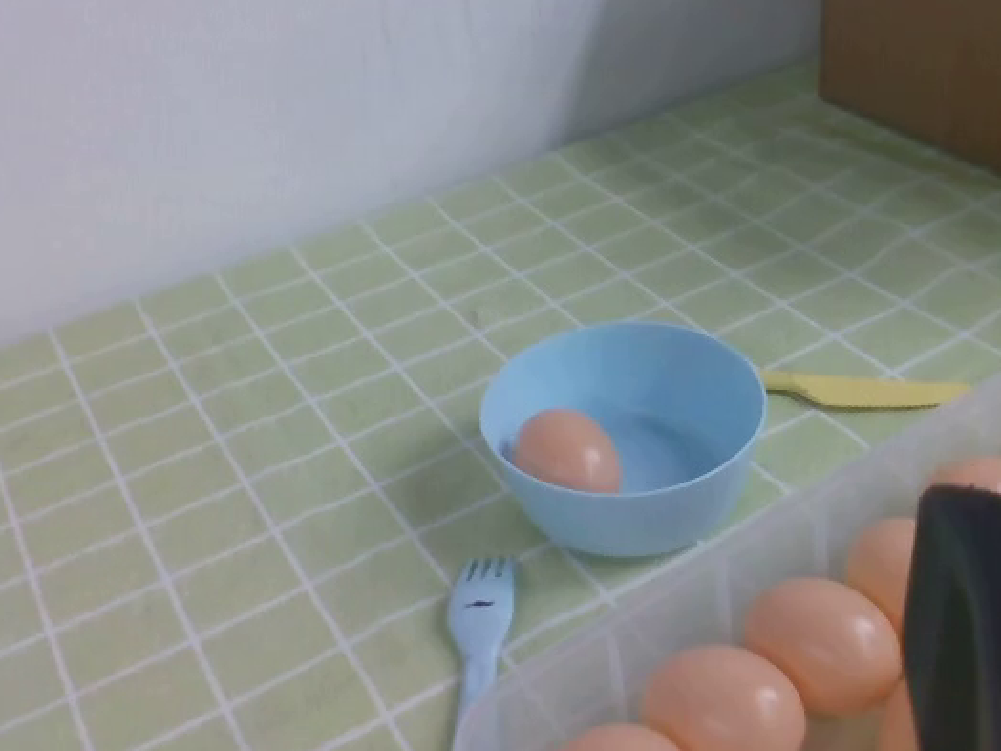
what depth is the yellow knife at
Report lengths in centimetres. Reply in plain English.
It's 56.5 centimeters away.
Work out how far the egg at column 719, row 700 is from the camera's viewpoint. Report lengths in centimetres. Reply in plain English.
Somewhere near 36.4 centimeters.
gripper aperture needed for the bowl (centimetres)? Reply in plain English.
Around 11.5 centimeters across.
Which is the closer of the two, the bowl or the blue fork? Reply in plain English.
The blue fork is the nearer one.
